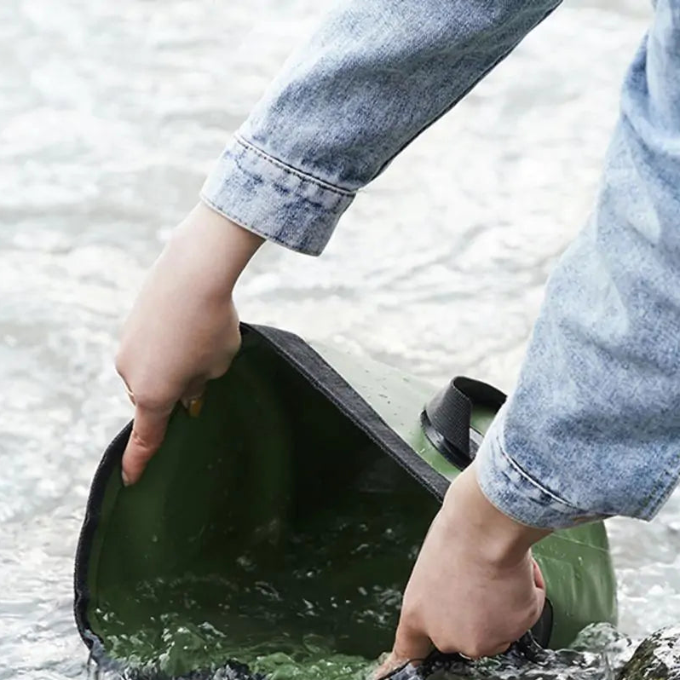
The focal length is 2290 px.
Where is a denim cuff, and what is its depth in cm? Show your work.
Position in the image: (274, 198)
Edges: (212, 170), (334, 226)
Span in the image = sqrt((334 - 212)^2 + (226 - 170)^2) = 134 px
Actual span ≈ 8.9 cm
Depth = focal length * actual span / span in the image = 2290 * 8.9 / 134 = 152.1 cm
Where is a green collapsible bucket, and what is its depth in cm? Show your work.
Position in the image: (293, 521)
Edges: (75, 568), (600, 526)
Span in the image = sqrt((600 - 75)^2 + (568 - 526)^2) = 527 px
Actual span ≈ 39.9 cm
Depth = focal length * actual span / span in the image = 2290 * 39.9 / 527 = 173.4 cm
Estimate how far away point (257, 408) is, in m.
1.767
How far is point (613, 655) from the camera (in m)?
1.603
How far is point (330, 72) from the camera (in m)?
1.478
